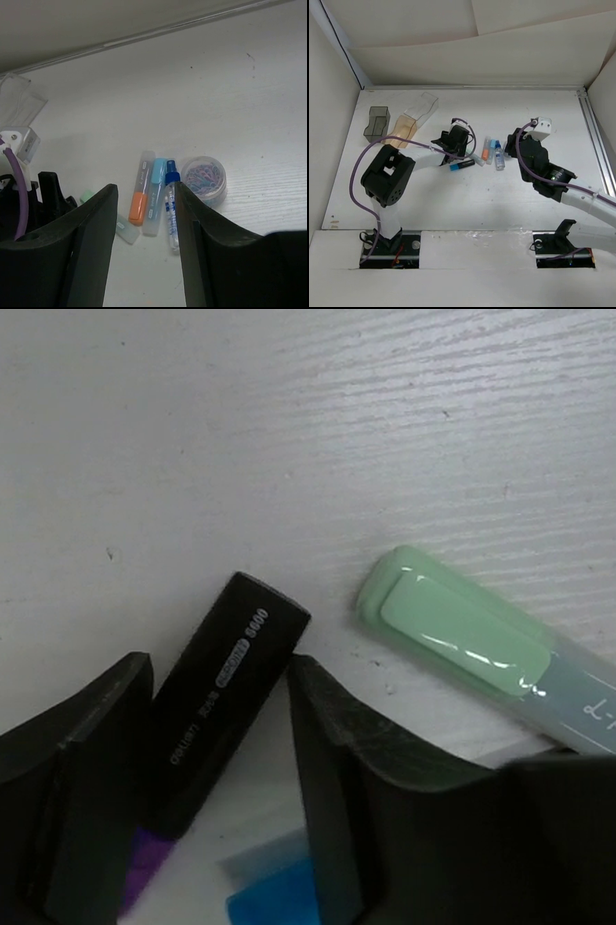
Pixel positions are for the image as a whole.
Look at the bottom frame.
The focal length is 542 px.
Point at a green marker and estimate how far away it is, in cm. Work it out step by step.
Location: (471, 646)
Edges: (498, 703), (544, 626)
Size in the image = √((544 − 498)² + (703 − 626)²) = 90 px
Physical size ≈ 2.2 cm
Depth = focal length × physical size ÷ size in the image = 542 × 2.2 ÷ 90 = 13.2 cm
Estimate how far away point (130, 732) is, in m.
0.124
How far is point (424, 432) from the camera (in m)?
0.137
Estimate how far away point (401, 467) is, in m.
0.139
